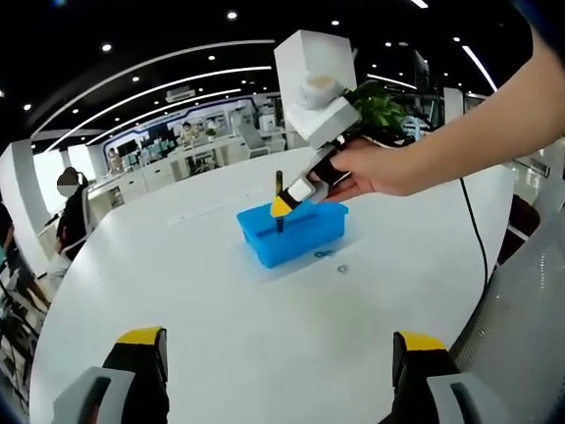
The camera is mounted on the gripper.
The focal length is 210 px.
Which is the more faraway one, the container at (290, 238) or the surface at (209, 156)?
The surface at (209, 156)

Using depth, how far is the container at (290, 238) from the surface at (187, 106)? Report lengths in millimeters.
5639 millimeters

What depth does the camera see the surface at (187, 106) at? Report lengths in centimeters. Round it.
451 centimeters

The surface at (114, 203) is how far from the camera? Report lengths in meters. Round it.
2.81 meters

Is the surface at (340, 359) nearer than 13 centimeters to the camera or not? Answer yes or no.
No

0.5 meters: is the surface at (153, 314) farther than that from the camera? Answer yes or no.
No

